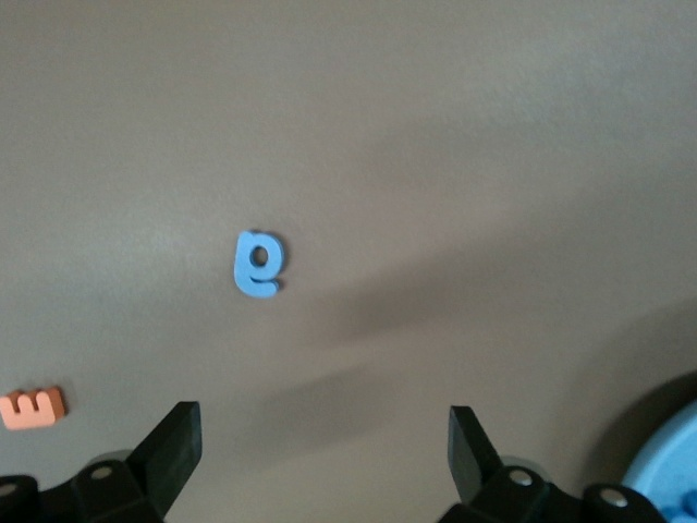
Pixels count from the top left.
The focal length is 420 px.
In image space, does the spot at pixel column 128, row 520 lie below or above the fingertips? Below
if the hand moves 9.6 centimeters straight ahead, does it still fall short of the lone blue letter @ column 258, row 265 No
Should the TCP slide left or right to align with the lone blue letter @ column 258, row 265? Left
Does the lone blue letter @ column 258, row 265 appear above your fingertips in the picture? Yes
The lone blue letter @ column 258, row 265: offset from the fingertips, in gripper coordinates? Left: 3.9 centimeters, up: 5.7 centimeters, forward: 6.4 centimeters
